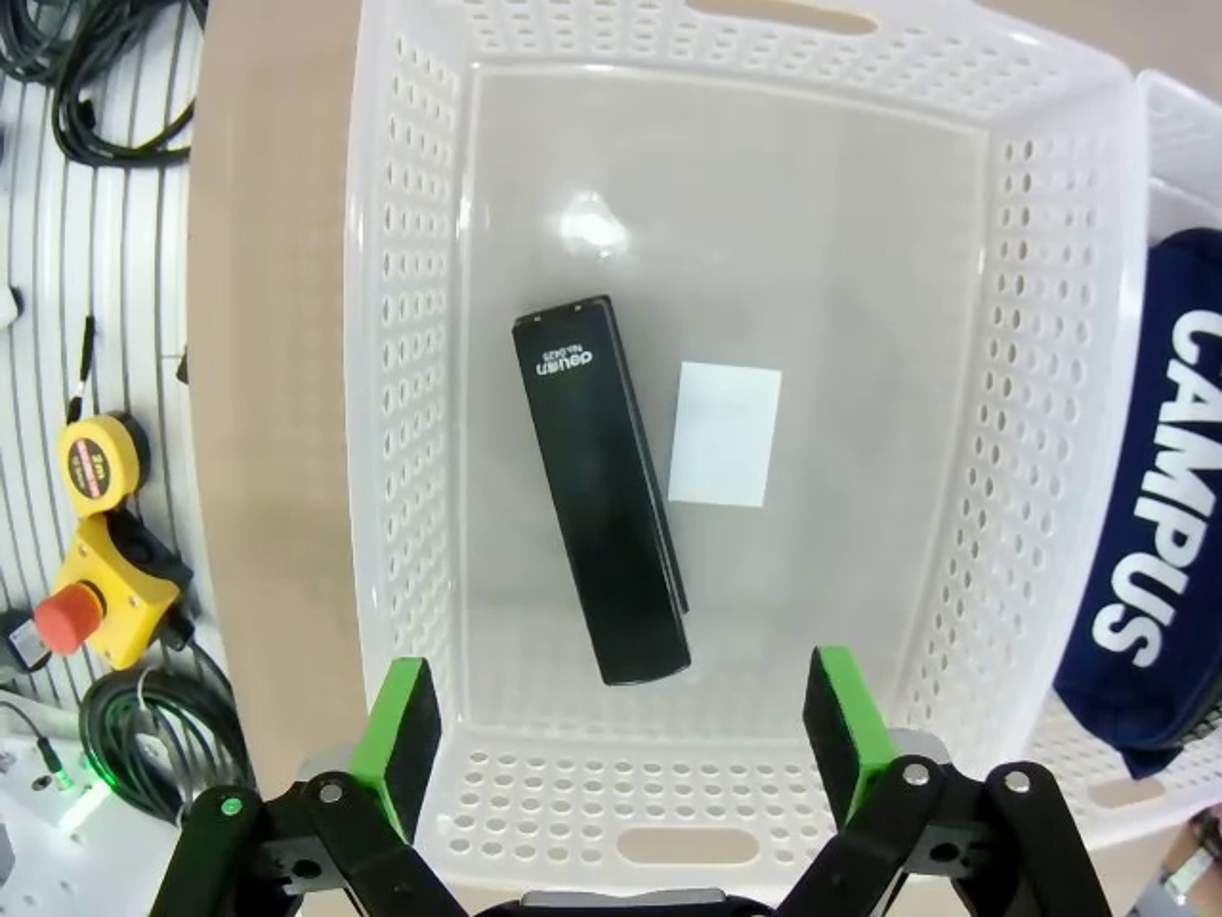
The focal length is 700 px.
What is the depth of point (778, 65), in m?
0.193
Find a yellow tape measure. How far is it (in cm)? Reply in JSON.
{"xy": [102, 461], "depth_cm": 34.6}
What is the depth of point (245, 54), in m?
0.202
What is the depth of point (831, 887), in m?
0.072
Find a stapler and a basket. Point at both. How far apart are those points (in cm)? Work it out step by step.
Stapler: pixel (602, 512), depth ≈ 19.9 cm
Basket: pixel (411, 383), depth ≈ 19.8 cm
Difference across the image ≈ 6.8 cm
Depth difference = 19.9 - 19.8 = 0.1 cm
Total distance = sqrt(difference across the image^2 + depth difference^2) = sqrt(6.8^2 + 0.1^2) = 6.8 cm
